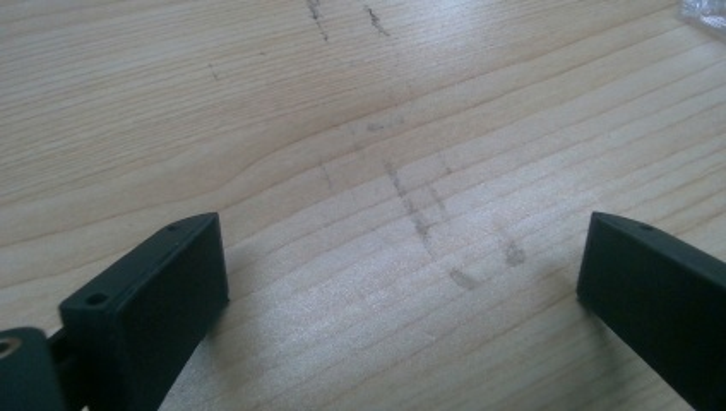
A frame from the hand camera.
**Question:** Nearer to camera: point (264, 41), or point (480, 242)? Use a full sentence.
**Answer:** Between point (264, 41) and point (480, 242), the one closer to the camera is point (480, 242).

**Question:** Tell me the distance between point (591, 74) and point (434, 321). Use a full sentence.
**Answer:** The vector from point (591, 74) to point (434, 321) has a length of 11.1 centimeters.

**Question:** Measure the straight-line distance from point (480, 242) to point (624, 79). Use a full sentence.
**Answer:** A string stretched from point (480, 242) to point (624, 79) would measure 8.9 centimeters.

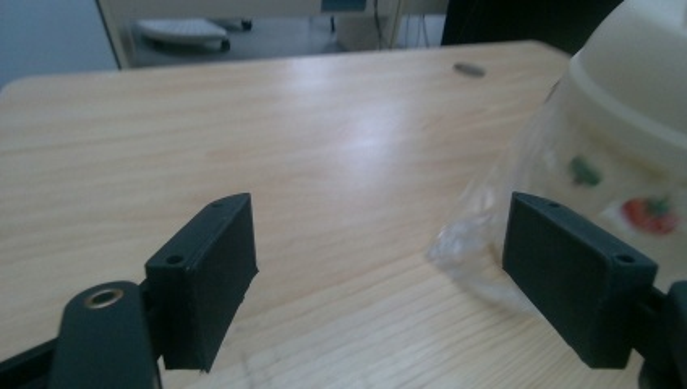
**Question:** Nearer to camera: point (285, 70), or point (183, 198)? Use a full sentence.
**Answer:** Between point (285, 70) and point (183, 198), the one closer to the camera is point (183, 198).

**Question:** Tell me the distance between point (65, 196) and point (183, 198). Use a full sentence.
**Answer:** The vector from point (65, 196) to point (183, 198) has a length of 8.2 centimeters.

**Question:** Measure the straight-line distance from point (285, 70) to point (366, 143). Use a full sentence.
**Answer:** A string stretched from point (285, 70) to point (366, 143) would measure 17.4 centimeters.

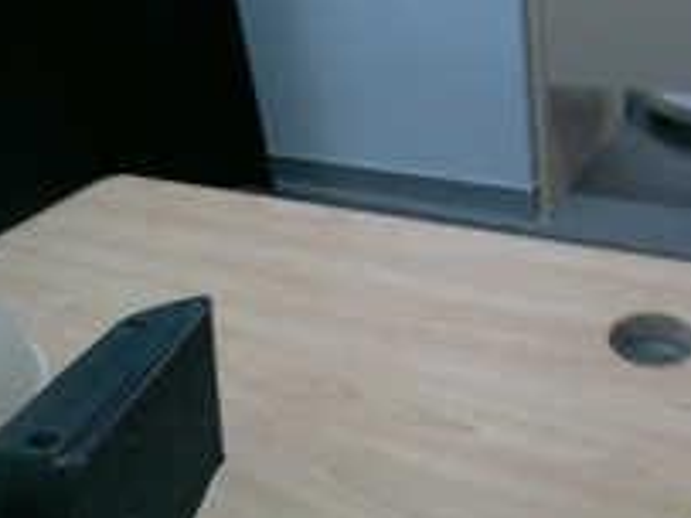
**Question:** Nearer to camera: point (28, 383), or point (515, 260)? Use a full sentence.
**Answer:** Between point (28, 383) and point (515, 260), the one closer to the camera is point (28, 383).

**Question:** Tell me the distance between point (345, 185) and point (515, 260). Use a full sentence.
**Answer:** The vector from point (345, 185) to point (515, 260) has a length of 152.3 centimeters.

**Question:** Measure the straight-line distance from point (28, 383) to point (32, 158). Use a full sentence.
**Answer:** A string stretched from point (28, 383) to point (32, 158) would measure 148.3 centimeters.

